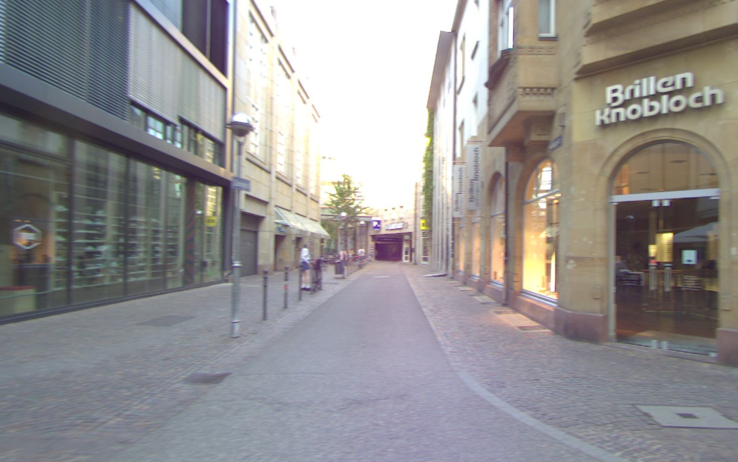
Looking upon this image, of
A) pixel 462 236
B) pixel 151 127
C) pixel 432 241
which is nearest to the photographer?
pixel 151 127

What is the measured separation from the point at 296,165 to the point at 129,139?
2295 centimetres

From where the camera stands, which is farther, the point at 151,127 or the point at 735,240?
the point at 151,127

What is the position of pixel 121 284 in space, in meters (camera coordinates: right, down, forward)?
(-6.42, 1.34, 12.37)

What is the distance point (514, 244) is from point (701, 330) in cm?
434

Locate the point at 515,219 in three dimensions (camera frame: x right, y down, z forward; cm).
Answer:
(364, -28, 1133)

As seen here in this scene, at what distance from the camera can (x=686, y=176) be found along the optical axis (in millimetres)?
10215

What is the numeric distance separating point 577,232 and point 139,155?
12.0 metres

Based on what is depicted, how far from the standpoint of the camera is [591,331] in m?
7.16

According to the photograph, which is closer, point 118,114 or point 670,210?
point 118,114

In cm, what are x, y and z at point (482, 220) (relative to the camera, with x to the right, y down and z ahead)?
(381, -33, 1539)

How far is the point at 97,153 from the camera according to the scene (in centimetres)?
1192

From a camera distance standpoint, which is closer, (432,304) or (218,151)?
(432,304)

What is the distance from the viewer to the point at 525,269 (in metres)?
11.3

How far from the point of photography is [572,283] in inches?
293

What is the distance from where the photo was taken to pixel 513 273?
11294 mm

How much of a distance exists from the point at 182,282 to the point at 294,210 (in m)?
17.8

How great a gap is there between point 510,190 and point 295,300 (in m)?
6.53

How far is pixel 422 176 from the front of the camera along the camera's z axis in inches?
1476

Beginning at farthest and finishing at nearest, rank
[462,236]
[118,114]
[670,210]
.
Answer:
[670,210]
[462,236]
[118,114]

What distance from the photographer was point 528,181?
37.0 feet

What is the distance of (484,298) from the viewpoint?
1285 cm

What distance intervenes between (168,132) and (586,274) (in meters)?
12.7
